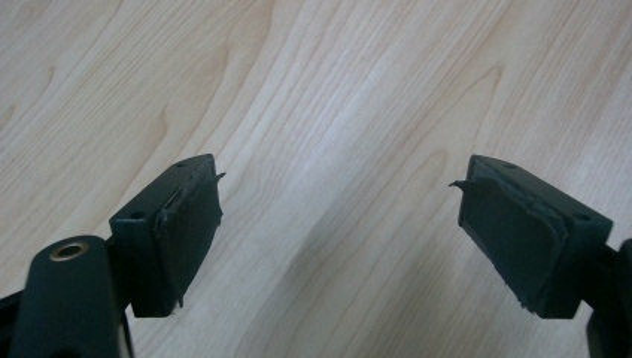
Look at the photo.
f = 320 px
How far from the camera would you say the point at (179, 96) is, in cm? 17 centimeters.
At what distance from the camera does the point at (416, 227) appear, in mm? Depth: 131 millimeters.
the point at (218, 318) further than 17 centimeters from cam No
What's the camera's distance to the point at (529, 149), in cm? It's 13 centimeters away.
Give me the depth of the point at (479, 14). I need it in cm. 16 centimeters.
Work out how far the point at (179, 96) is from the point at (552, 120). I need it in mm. 178 millimeters or so.
